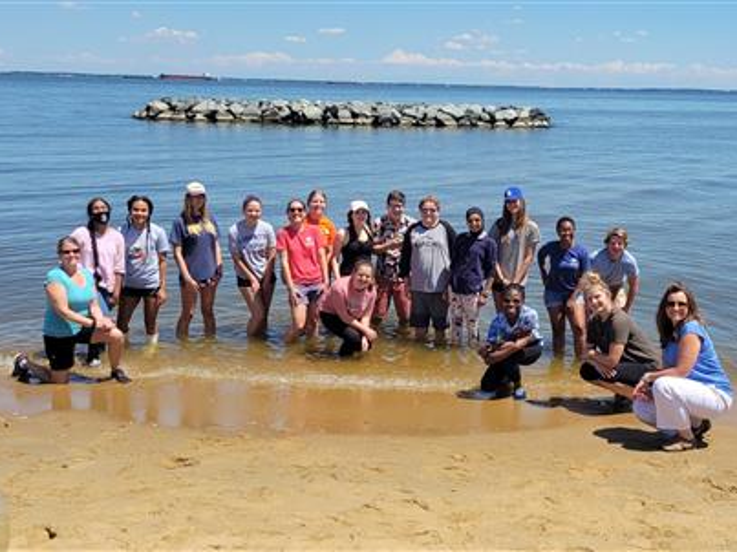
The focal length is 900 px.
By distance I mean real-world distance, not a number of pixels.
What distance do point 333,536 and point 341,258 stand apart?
5.13 m

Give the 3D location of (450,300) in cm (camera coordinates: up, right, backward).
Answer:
(-26, 88, -963)

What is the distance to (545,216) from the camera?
1995cm

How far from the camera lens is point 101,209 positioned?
8.84 metres

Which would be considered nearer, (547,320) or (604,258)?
(604,258)

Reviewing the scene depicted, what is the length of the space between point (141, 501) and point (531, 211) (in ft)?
53.8

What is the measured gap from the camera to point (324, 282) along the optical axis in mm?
9686

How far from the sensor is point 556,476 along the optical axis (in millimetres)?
6109

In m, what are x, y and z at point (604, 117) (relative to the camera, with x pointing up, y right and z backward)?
(13.85, 20.64, -77.91)

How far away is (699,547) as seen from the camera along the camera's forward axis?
4.95m

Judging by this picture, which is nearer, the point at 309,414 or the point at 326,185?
the point at 309,414

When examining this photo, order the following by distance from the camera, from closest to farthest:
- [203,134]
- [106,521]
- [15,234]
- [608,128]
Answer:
[106,521], [15,234], [203,134], [608,128]

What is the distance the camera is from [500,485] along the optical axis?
5.90m

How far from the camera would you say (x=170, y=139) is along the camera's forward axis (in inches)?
1637

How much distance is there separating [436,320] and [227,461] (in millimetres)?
3907

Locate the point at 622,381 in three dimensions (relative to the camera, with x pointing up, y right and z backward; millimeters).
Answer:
(-890, 2151, -7527)

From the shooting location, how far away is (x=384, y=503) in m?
5.54

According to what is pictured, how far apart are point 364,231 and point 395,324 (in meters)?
1.50

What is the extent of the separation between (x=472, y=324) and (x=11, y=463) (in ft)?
16.1

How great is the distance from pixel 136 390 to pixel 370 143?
109 feet

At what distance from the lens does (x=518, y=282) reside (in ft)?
30.3

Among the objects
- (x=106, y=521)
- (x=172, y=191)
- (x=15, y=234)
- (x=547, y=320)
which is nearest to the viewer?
(x=106, y=521)

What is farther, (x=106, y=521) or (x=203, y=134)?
(x=203, y=134)
